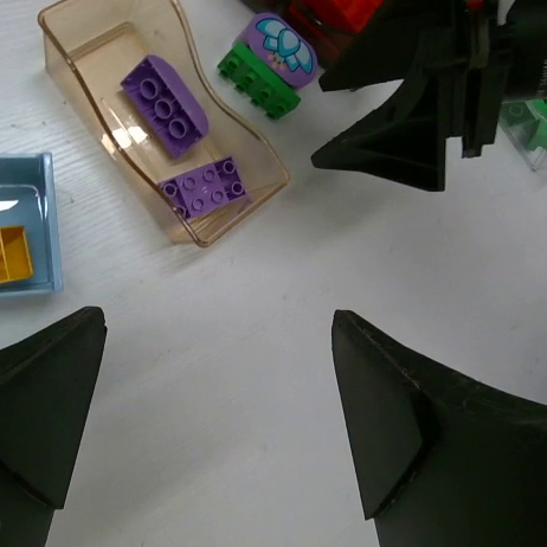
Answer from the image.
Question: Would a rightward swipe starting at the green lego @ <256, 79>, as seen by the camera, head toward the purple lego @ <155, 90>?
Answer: no

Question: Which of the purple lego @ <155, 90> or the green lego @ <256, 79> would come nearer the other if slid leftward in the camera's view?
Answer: the green lego

